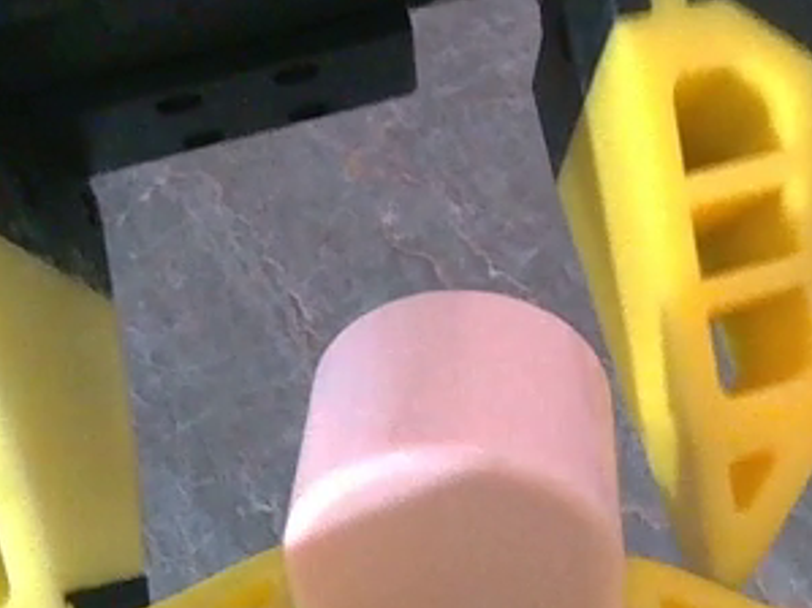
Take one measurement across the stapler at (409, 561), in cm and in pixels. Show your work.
Real span ≈ 2.1 cm
Edges: (286, 561), (623, 561)
Span in the image = 623 - 286 = 337 px
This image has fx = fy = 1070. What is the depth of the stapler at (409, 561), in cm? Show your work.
Depth = focal length · real span / span in the image = 1070 · 2.1 / 337 = 6.7 cm
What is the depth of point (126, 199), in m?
0.34
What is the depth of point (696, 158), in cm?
11.8
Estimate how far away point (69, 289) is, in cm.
12.8
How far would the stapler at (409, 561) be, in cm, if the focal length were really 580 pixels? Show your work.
Depth = focal length · real span / span in the image = 580 · 2.1 / 337 = 3.6 cm
